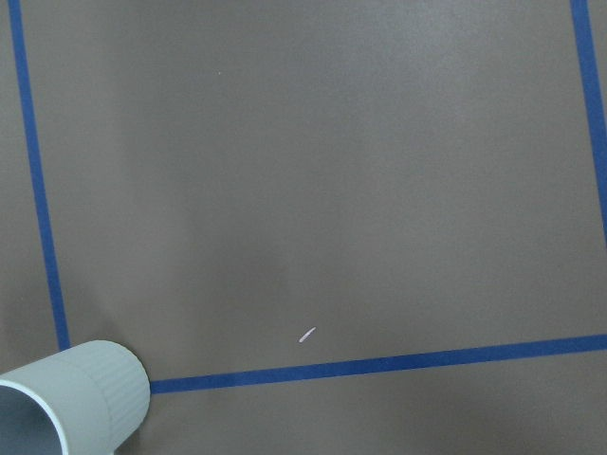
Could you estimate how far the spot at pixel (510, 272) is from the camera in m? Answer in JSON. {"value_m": 0.287}
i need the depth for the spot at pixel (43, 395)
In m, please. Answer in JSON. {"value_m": 0.237}
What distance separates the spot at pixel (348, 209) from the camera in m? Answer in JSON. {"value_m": 0.303}
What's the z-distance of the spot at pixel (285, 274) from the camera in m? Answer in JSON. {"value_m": 0.310}
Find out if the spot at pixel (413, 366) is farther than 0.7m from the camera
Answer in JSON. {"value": false}
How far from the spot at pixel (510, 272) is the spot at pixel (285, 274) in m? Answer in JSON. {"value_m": 0.150}
